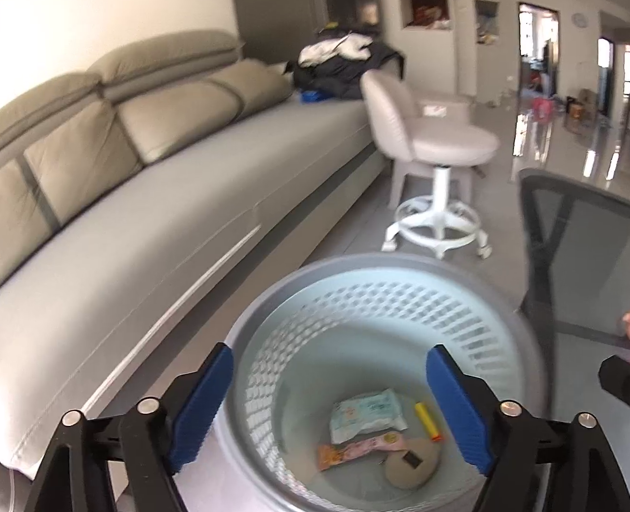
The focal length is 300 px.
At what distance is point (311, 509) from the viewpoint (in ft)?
0.417

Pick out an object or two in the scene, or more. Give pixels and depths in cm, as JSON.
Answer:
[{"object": "pale wet-wipe packet", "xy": [366, 415], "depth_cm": 37.5}, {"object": "grey perforated bin", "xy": [379, 279], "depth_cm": 31.2}, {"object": "long grey sofa", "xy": [152, 217], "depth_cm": 44.1}, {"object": "dark label", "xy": [412, 457], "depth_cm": 30.7}, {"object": "white swivel stool", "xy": [441, 149], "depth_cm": 64.7}, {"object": "orange-pink snack wrapper", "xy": [354, 451], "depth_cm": 33.6}]

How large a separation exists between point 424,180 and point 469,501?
4.384 feet

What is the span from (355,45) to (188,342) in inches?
45.59

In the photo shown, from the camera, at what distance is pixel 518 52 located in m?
3.187

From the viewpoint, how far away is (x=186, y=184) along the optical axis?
535 mm

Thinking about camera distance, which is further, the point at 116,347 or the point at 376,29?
the point at 376,29

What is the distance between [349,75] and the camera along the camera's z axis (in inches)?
38.84

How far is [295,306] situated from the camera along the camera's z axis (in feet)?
0.978

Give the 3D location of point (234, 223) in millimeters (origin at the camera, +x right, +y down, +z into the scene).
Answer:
(-137, -56, 488)

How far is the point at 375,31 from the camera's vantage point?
1621mm

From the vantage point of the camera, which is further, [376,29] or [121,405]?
[376,29]

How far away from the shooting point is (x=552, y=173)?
45.9cm

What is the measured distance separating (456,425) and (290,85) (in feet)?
4.583

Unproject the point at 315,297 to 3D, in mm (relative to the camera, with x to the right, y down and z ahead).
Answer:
(0, 44, 310)

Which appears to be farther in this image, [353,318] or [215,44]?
[215,44]

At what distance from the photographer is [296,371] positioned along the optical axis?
1.058ft

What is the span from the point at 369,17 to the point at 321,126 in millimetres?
1547
